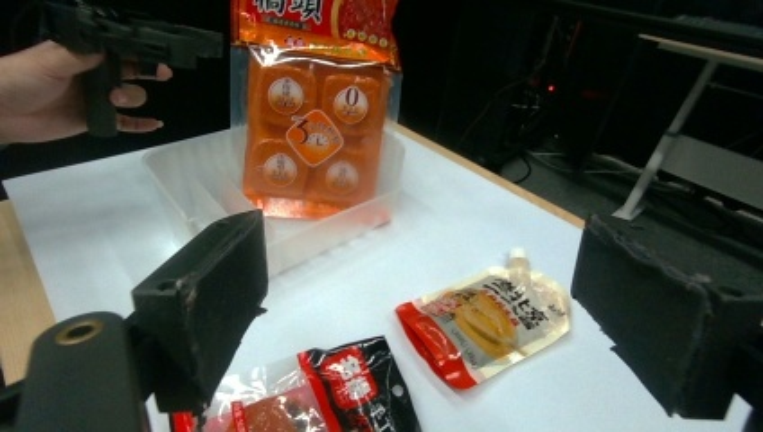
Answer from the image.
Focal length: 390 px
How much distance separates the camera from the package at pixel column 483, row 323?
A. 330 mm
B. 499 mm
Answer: A.
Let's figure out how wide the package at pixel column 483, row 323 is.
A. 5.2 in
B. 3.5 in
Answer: B.
